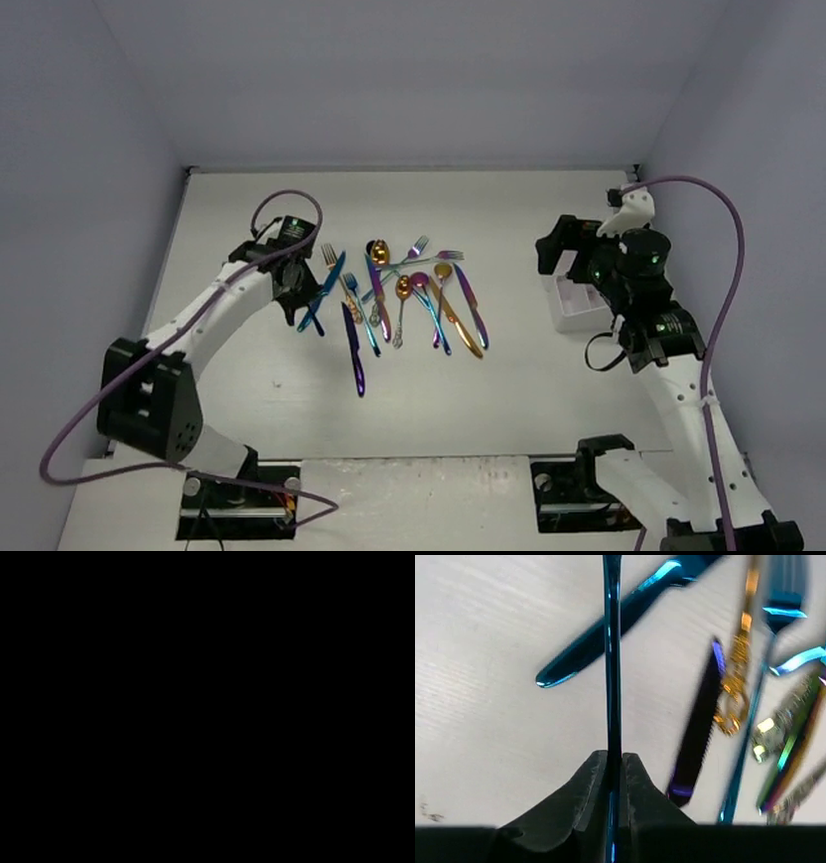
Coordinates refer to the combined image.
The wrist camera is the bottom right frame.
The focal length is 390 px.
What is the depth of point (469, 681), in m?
0.225
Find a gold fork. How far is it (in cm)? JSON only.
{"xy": [745, 640], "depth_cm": 23.8}
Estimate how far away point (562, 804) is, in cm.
9.2
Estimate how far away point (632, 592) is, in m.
0.218
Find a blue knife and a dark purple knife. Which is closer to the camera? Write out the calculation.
Blue knife: pixel (654, 582), depth ≈ 21.7 cm
Dark purple knife: pixel (699, 721), depth ≈ 25.3 cm
Depths: 21.7 < 25.3
Closer: blue knife
